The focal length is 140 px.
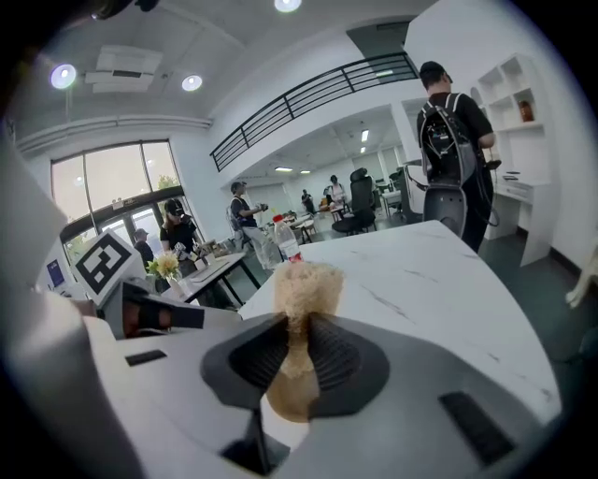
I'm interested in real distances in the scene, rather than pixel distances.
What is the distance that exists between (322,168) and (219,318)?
625.7 cm

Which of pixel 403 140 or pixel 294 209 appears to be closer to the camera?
pixel 403 140

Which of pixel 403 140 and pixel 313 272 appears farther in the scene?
pixel 403 140

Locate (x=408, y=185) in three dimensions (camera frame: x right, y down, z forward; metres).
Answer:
(1.731, -0.911, 1.861)

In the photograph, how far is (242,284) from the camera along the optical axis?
2487 millimetres

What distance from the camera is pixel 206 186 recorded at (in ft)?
11.862

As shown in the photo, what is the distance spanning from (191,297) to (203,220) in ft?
11.683

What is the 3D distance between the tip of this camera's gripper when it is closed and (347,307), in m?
0.241

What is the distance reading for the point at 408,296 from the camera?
0.814 feet

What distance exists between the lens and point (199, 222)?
339.3cm

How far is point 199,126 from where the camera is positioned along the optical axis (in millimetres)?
3233

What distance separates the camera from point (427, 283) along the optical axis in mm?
250

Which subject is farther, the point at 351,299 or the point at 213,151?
the point at 213,151

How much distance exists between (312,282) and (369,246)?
1.550 feet

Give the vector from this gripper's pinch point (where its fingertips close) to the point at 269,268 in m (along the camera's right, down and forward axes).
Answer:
(-0.572, 0.420, 2.412)

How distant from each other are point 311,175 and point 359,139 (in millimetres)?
2449

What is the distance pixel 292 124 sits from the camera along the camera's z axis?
2.663 metres

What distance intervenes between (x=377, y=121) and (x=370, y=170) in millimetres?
2521

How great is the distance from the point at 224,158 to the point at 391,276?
508.7 cm

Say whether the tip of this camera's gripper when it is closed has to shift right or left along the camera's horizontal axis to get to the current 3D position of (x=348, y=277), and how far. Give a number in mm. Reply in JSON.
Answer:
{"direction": "right", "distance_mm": 143}

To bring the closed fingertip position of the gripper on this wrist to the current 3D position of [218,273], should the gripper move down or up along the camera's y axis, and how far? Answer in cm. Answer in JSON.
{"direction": "down", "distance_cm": 17.9}

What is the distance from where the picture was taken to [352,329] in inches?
2.70

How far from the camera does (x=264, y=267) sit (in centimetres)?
255.6

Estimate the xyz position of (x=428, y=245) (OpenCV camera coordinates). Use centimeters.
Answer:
(40.0, 1.1, 35.6)

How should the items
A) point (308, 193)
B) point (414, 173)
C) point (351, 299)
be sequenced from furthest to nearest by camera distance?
point (308, 193), point (414, 173), point (351, 299)

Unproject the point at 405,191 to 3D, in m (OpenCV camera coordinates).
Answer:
(1.773, -0.870, 2.017)

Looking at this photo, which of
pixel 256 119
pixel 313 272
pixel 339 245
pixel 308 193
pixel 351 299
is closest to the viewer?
pixel 313 272
